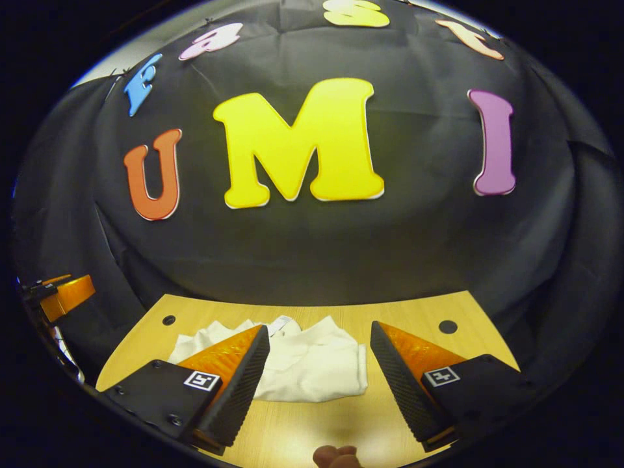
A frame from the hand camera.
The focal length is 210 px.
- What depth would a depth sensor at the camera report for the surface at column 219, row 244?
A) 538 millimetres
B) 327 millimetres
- A)
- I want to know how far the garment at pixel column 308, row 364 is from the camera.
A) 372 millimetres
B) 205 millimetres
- A)
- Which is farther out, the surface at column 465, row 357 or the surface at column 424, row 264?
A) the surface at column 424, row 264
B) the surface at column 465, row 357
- A)
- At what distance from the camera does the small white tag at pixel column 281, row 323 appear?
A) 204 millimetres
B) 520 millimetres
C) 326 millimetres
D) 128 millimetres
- B)
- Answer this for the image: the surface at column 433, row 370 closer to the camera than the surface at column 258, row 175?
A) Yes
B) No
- A)
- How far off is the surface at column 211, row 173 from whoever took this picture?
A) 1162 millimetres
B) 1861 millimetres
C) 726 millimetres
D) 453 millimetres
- D)
